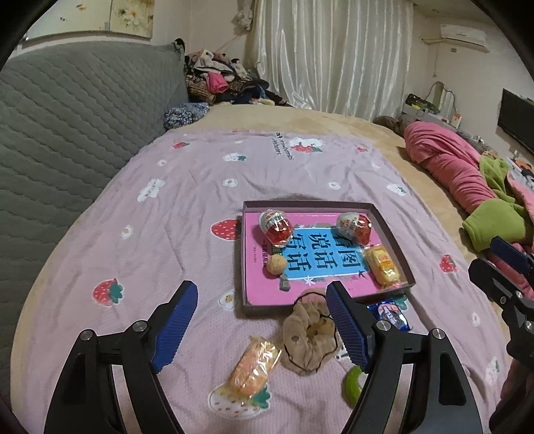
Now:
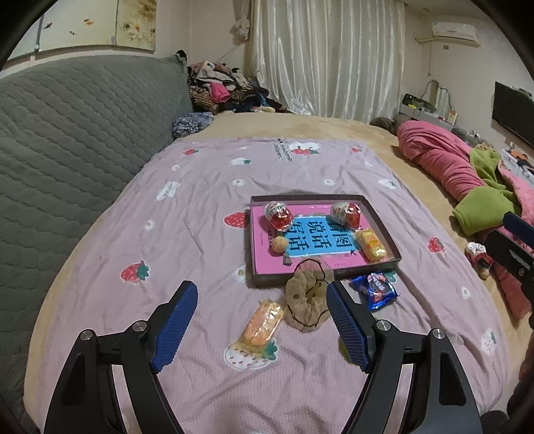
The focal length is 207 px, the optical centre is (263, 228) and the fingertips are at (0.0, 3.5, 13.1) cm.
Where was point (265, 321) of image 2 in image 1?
[256, 366]
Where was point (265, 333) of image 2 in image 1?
[256, 380]
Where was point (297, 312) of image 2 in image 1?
[295, 355]
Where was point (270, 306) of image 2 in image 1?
[263, 347]
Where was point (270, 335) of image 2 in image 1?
[262, 382]
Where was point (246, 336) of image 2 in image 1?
[234, 383]
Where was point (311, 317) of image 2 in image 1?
[312, 360]
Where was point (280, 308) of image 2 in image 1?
[275, 349]
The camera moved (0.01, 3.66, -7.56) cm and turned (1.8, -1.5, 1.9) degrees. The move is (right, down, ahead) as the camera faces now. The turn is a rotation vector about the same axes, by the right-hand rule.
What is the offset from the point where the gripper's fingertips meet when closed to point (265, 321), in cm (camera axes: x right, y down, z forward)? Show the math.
Match in image 1: (256, 366)
Lens distortion: too large to triangulate
Depth by eye: about 27.5 cm
Right of the camera: about 0.3 cm
Down from the camera: about 13.3 cm
Offset = (right, down, depth) - fingertips = (0.3, 13.3, 27.5) - (0.0, 3.5, 13.1) = (0.3, 9.8, 14.4) cm
Is that point where the fingertips would close? no
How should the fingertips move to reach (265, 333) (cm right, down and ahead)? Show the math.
Match in image 1: (256, 380)
Lens distortion: too large to triangulate
Depth by eye: about 26.2 cm
Right of the camera: about 0.3 cm
Down from the camera: about 14.6 cm
Offset = (right, down, depth) - fingertips = (0.3, 14.6, 26.2) - (0.0, 3.5, 13.1) = (0.3, 11.1, 13.1) cm
Is that point where the fingertips would close? no
